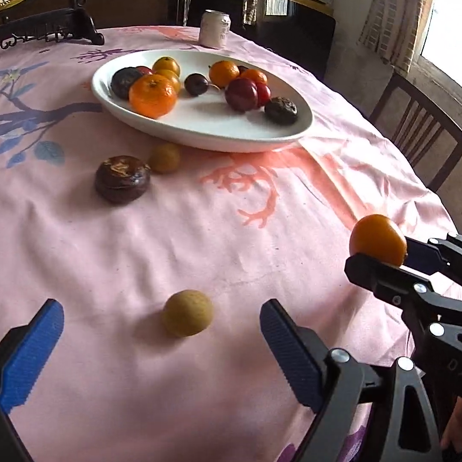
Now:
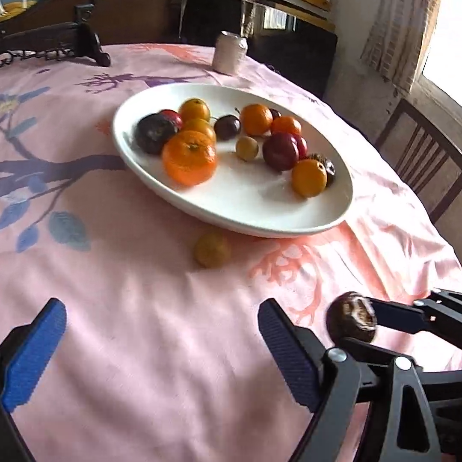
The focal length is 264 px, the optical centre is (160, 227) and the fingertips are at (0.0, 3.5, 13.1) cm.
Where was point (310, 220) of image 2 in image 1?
[262, 137]
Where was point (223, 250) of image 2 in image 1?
[172, 155]
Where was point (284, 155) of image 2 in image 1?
[245, 97]
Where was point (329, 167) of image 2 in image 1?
[291, 106]
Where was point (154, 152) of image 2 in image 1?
[125, 96]
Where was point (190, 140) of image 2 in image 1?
[150, 80]
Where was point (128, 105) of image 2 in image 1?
[108, 65]
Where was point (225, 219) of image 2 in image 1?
[175, 132]
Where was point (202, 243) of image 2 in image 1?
[155, 152]
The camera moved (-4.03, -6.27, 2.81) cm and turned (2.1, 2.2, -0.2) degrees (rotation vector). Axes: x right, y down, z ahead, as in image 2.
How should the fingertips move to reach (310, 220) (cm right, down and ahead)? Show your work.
Match in image 1: (262, 137)
Lens distortion: too large to triangulate
Estimated depth: about 20.4 cm
Right of the camera: about 13.1 cm
Down from the camera: about -0.6 cm
Offset = (right, down, depth) - fingertips = (13.1, -0.6, 20.4) - (0.0, 3.5, 13.1) = (13.1, -4.1, 7.3) cm
If I closed now, would that point be between the fingertips? no
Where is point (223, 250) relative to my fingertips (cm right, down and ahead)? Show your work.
Match in image 1: (172, 155)
Lens distortion: small
Corrected for the turn = (172, 155) rotated by (-2.1, -2.2, 0.2) degrees = (162, 165)
Disparity in y = 165 - 250 = -85 px
Pixels from centre = 165 - 227 = -62 px
Depth = (focal length * move down - pixels from centre * move ahead) / disparity = (264 * (-6.27) - (-62) * 2.81) / (-85) = (-1655.28 - (-174.22)) / (-85) = -1481.06 / (-85) = 17.4 cm
Right of the camera = (x - centre x) * depth / focal length = (223 - 160) * 17.4 / 264 = 4.2 cm
Down from the camera = (y - centre y) * depth / focal length = (250 - 227) * 17.4 / 264 = 1.5 cm
Offset = (right, down, depth) - fingertips = (4.2, 1.5, 17.4) - (0.0, 3.5, 13.1) = (4.2, -2.0, 4.3) cm
If I closed now, would that point be between the fingertips? no
